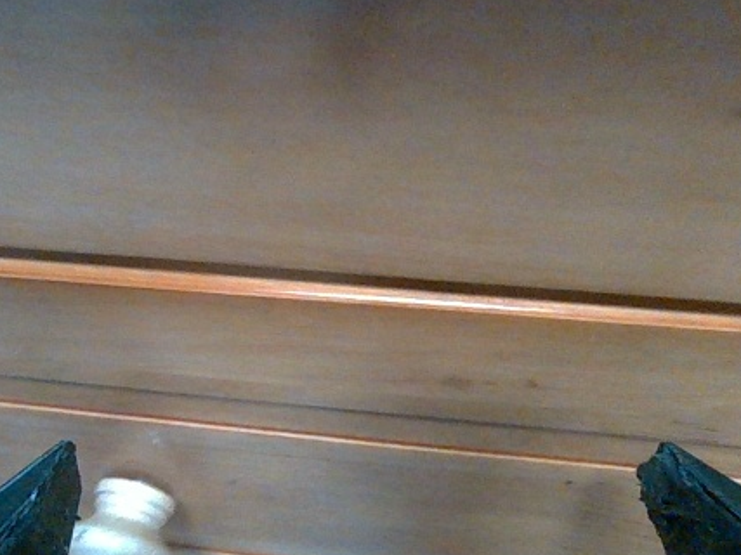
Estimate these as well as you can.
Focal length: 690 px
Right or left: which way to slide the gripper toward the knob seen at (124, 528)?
Left
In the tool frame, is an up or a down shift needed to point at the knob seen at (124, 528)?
Down
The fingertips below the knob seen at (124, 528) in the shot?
No
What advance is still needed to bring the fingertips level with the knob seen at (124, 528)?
18 mm
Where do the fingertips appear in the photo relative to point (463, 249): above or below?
Below
